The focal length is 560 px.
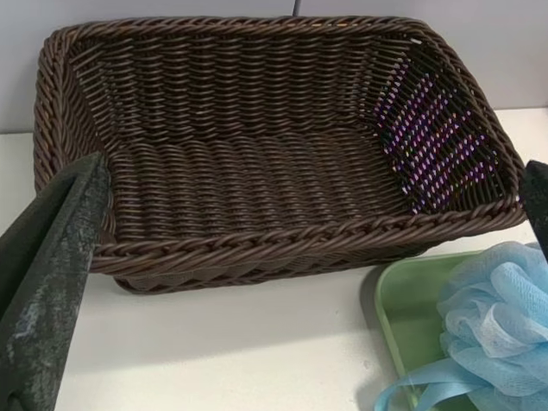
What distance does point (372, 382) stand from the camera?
1.183ft

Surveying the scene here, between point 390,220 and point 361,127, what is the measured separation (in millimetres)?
189

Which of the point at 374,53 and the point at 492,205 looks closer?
the point at 492,205

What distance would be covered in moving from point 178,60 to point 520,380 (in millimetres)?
303

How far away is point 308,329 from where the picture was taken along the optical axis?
379 millimetres

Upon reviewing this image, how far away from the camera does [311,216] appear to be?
0.424 metres

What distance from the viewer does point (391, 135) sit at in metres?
0.470

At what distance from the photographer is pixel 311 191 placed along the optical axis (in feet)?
1.437

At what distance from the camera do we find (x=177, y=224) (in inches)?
15.82

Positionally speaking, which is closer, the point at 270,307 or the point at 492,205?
the point at 492,205

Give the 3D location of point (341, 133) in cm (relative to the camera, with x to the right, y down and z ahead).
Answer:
(5.8, -6.3, 48.2)

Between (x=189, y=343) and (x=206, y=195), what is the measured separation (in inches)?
4.51

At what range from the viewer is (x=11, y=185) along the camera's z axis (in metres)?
0.417

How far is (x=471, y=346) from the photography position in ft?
1.046

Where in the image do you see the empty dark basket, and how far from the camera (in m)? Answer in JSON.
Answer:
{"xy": [270, 154], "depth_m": 0.456}

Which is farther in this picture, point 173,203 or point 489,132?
point 173,203

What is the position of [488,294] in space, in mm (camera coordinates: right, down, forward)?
(120, 50, 314)

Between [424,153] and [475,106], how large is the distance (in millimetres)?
60
